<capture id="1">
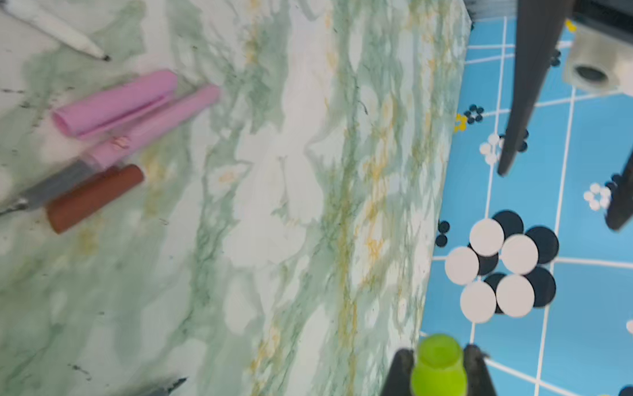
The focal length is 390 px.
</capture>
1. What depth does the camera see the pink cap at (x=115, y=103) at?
about 225 mm
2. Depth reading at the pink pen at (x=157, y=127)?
about 243 mm
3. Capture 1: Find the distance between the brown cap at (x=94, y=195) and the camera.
about 226 mm
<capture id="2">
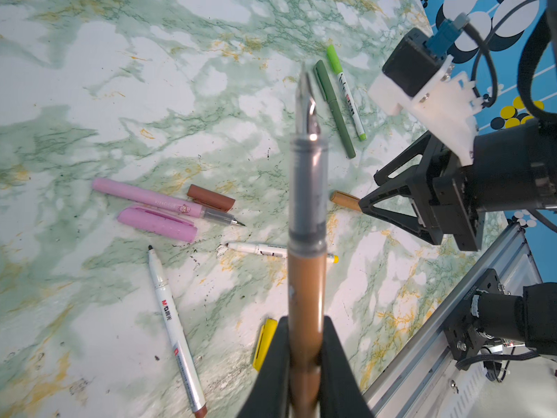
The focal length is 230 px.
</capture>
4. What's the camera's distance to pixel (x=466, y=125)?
about 156 mm
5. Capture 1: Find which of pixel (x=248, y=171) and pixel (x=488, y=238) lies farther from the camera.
pixel (x=488, y=238)
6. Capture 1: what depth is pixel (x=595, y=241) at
about 479 mm
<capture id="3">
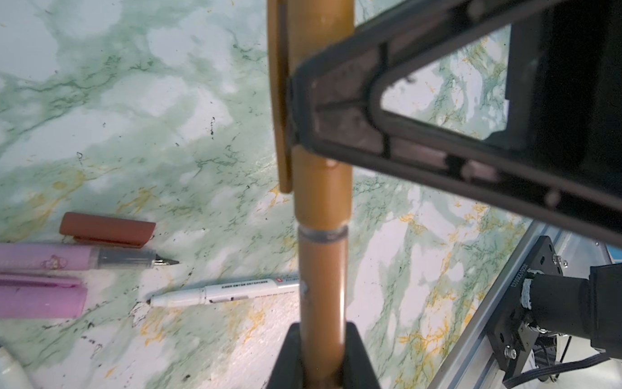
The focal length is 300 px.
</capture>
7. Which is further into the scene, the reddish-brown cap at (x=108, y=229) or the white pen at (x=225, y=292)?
the white pen
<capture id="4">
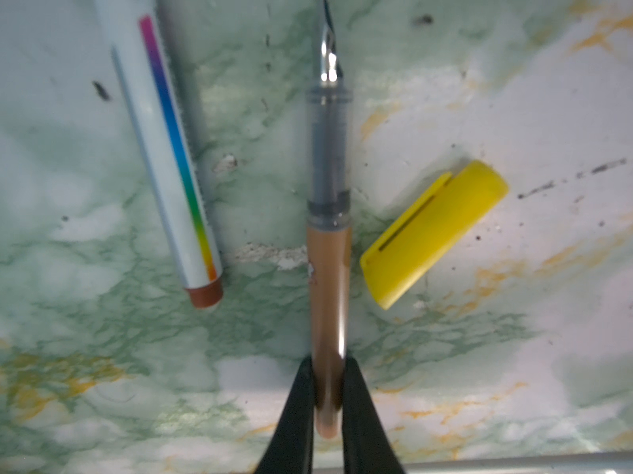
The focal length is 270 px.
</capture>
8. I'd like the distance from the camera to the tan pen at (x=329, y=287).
about 72 mm
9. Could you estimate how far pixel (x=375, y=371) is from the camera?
about 99 mm
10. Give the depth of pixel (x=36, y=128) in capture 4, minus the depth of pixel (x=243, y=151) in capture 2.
-190 mm
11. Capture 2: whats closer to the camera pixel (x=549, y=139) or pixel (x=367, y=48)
pixel (x=549, y=139)
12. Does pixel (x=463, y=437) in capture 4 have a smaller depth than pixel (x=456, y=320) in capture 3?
yes
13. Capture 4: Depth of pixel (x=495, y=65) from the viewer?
about 57 mm
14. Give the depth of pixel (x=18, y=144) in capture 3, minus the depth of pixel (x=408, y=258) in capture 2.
-178 mm
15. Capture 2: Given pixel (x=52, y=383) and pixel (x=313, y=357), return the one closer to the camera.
pixel (x=313, y=357)
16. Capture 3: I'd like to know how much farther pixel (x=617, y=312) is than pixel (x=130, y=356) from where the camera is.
about 127 mm
